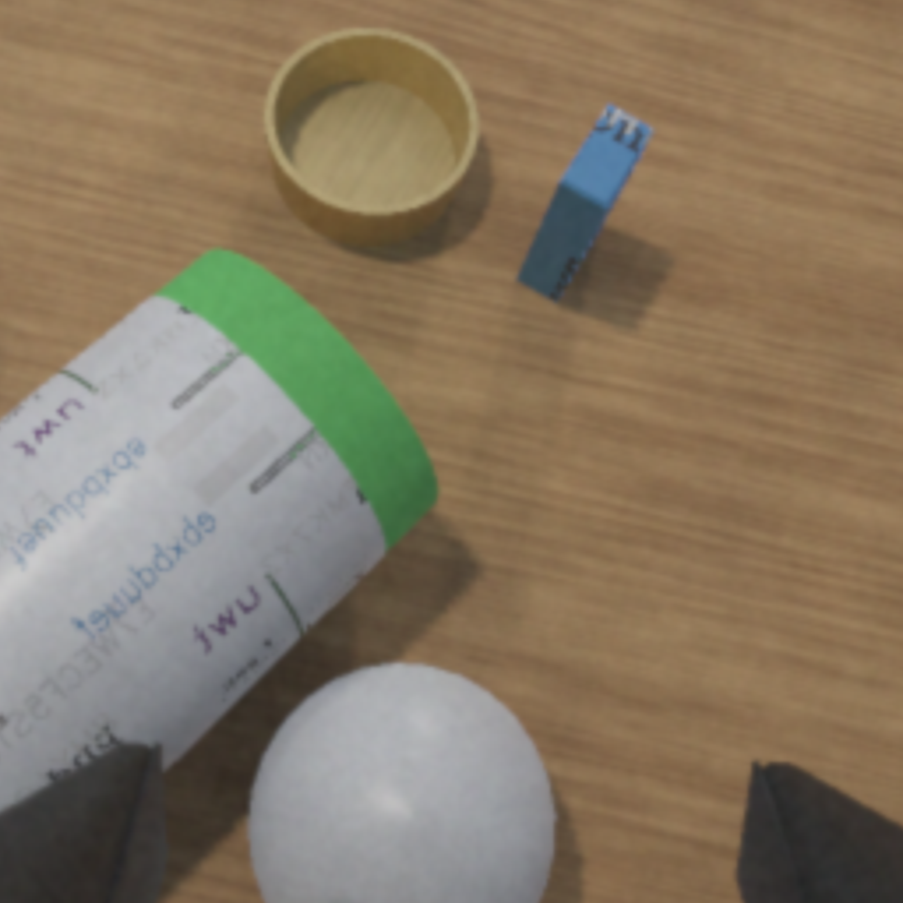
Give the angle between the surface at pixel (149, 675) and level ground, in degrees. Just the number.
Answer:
44
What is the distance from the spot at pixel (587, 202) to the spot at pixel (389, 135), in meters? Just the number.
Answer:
0.072
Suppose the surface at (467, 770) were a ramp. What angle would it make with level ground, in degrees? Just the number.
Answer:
25
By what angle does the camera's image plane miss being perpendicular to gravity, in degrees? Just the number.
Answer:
19
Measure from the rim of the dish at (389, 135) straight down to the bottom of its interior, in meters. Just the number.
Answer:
0.018
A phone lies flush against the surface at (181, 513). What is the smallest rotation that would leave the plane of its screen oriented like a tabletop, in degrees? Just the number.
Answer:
15
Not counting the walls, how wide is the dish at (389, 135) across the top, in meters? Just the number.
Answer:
0.047
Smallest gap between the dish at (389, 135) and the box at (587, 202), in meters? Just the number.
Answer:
0.022
